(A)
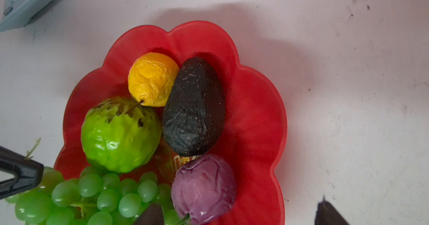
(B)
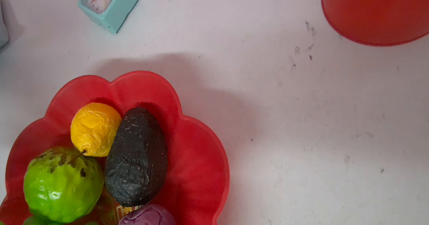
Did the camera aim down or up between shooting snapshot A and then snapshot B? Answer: Up.
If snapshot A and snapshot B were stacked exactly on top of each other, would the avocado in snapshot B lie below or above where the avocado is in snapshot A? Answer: Below.
